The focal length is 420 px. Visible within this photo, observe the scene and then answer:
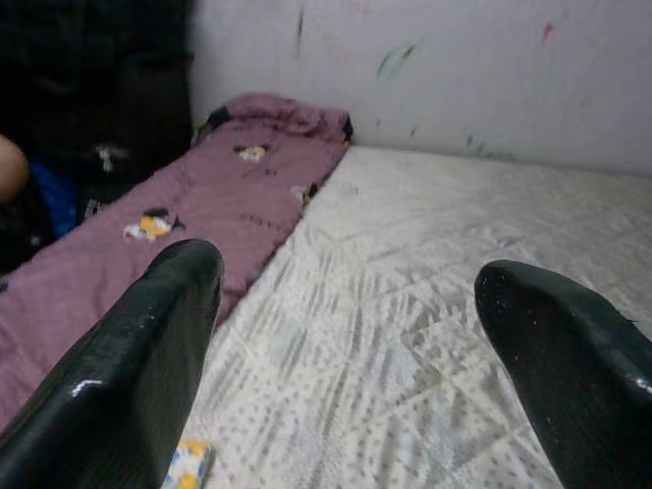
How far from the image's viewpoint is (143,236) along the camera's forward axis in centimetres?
81.8

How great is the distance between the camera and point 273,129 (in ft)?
4.437

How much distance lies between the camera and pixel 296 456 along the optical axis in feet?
1.479

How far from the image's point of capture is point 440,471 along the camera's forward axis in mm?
443

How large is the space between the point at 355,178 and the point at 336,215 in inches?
9.30

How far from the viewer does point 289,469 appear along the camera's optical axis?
438 millimetres

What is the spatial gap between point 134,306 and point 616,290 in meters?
0.878

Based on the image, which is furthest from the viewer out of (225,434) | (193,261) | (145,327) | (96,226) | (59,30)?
(59,30)

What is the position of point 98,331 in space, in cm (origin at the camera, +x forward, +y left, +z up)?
(6.4, 3.6, -1.4)

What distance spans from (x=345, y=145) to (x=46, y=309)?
38.10 inches

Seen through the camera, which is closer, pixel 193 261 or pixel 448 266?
pixel 193 261

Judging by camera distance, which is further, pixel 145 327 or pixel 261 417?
pixel 261 417

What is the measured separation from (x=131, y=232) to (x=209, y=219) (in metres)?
0.153

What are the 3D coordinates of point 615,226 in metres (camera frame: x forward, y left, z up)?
(0.975, -0.680, 0.041)

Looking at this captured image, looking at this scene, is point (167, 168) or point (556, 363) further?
point (167, 168)

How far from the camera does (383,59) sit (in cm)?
129.9

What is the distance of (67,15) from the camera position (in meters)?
0.984

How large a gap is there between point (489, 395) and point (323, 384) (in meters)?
0.214

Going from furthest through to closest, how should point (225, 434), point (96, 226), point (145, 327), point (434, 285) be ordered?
point (96, 226)
point (434, 285)
point (225, 434)
point (145, 327)

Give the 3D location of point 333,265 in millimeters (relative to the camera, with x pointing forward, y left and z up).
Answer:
(776, -8, -40)

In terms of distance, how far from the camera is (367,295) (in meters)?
0.700

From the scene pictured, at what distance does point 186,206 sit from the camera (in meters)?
0.921

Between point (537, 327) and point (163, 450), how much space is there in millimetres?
72
